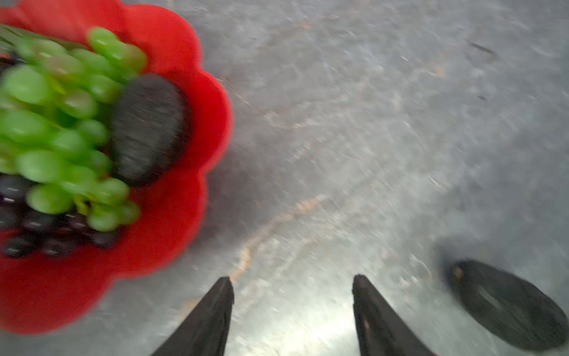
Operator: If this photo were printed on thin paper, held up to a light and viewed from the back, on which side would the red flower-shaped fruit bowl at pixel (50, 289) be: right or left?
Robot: Right.
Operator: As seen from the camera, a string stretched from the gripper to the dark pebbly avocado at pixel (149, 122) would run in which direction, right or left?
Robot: Left.
